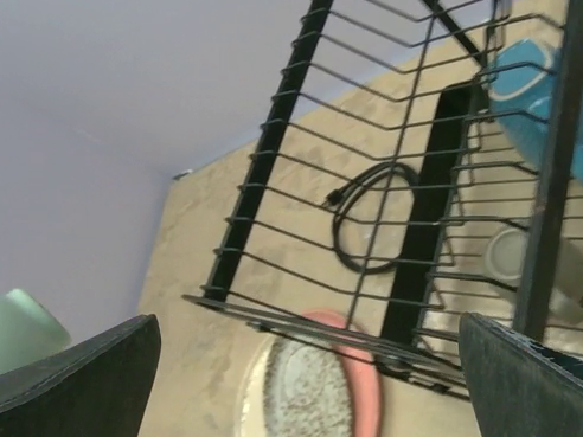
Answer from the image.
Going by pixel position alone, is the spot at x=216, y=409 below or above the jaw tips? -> Below.
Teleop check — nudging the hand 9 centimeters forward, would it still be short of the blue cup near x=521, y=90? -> Yes.
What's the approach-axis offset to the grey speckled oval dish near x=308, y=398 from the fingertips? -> About 16.7 centimeters.
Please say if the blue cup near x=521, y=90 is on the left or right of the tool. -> Right.
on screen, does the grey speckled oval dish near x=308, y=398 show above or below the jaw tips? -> Below.
